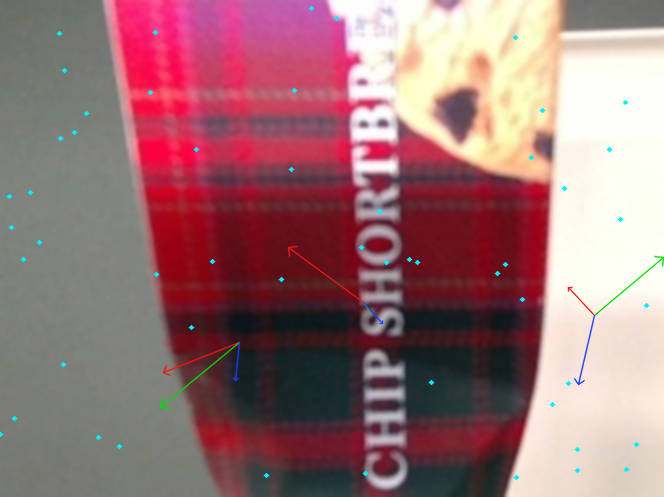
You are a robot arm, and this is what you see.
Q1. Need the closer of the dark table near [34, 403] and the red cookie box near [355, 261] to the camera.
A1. The red cookie box.

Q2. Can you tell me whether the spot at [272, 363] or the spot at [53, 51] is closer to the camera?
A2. The spot at [272, 363].

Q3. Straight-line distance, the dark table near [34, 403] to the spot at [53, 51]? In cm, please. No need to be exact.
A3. About 19 cm.

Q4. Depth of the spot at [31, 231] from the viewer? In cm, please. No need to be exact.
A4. About 44 cm.

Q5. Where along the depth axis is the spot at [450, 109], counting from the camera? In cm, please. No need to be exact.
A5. About 8 cm.

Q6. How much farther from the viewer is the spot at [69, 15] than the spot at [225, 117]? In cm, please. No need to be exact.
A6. About 35 cm.

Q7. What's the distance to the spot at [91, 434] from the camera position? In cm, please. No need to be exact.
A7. About 44 cm.

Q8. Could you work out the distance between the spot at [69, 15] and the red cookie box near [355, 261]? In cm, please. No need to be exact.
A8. About 39 cm.

